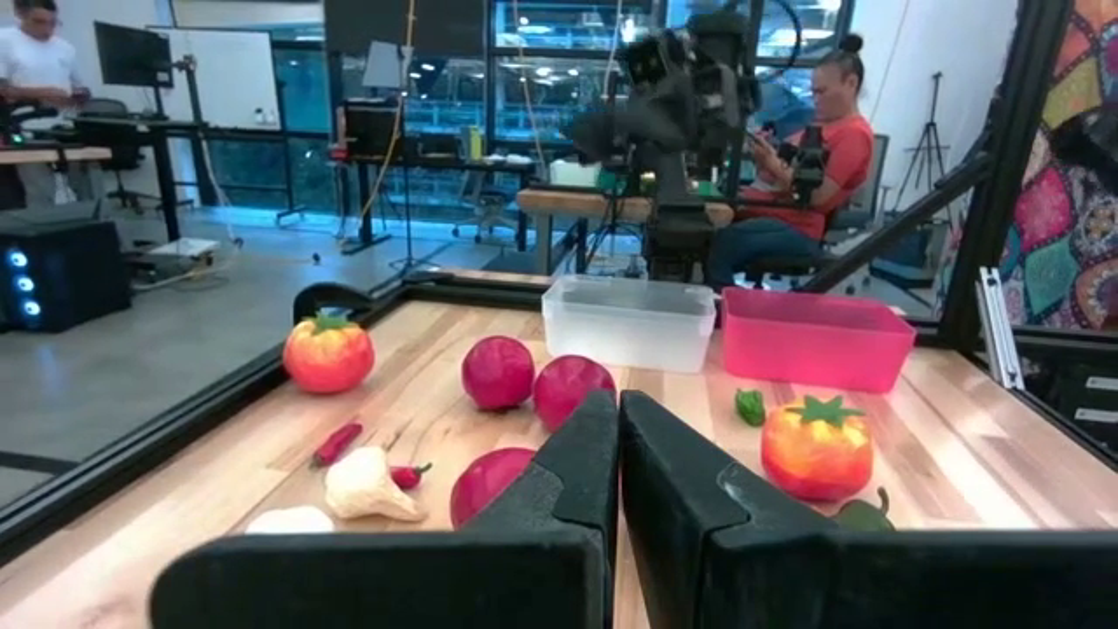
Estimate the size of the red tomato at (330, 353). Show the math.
True size ≈ 7.6 cm
Edges: (283, 353), (372, 353)
Apparent size = 372 − 283 = 89 px
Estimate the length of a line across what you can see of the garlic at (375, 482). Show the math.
True size ≈ 4.2 cm
Edges: (374, 514), (378, 448)
Apparent size = √((378 − 374)² + (514 − 448)²) = 66 px
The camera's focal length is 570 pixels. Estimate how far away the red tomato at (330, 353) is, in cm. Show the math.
Distance from the camera = focal length × true size ÷ apparent size = 570 × 7.6 ÷ 89 = 48.7 cm
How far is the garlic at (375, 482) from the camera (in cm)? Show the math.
Distance from the camera = focal length × true size ÷ apparent size = 570 × 4.2 ÷ 66 = 36.3 cm
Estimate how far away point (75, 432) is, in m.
1.980
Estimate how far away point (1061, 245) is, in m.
2.433
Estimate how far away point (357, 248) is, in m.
4.217
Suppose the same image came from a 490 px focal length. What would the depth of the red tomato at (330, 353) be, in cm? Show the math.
Distance from the camera = focal length × true size ÷ apparent size = 490 × 7.6 ÷ 89 = 41.8 cm
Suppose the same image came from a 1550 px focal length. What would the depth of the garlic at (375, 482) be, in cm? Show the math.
Distance from the camera = focal length × true size ÷ apparent size = 1550 × 4.2 ÷ 66 = 98.6 cm
